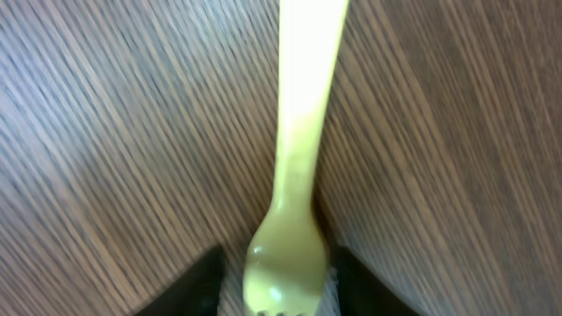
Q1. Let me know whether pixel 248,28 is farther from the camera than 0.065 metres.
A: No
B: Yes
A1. B

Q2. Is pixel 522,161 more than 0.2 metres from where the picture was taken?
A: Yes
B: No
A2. B

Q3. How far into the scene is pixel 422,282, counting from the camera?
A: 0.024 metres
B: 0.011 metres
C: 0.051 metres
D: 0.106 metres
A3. D

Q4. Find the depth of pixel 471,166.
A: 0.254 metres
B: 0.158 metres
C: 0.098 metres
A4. C

